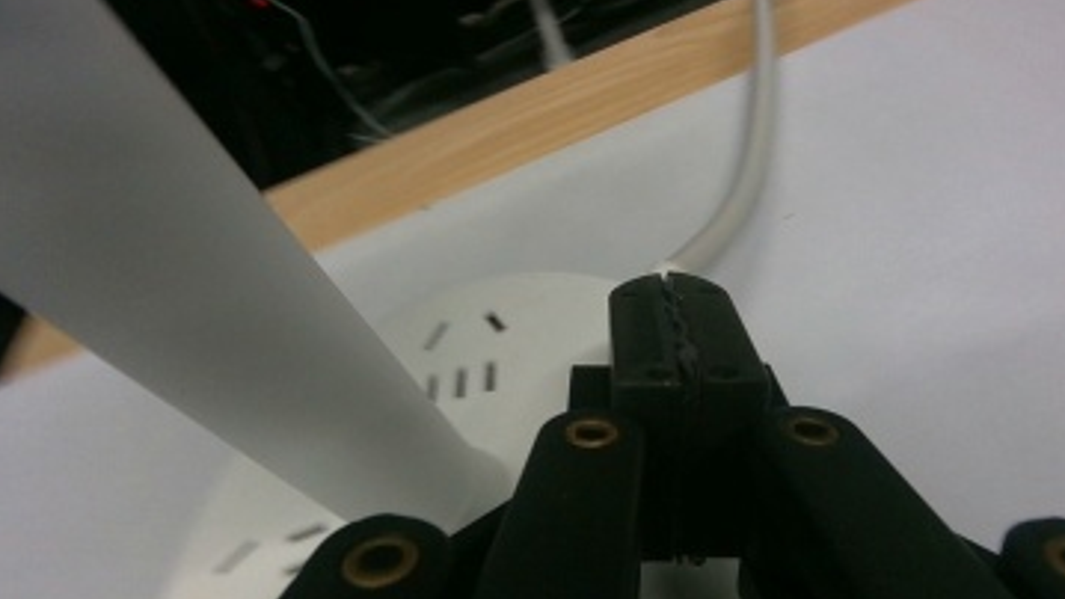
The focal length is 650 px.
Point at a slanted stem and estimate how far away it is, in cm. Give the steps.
Pixel: (197, 277)
Opposite edges: (93, 352), (266, 203)
Apparent span = √((266 − 93)² + (352 − 203)²) = 228 px
Actual span ≈ 2.2 cm
Depth = focal length × actual span ÷ apparent span = 650 × 2.2 ÷ 228 = 6.3 cm
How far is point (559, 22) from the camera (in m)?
1.663
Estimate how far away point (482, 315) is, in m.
0.143
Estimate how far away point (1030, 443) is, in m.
0.122
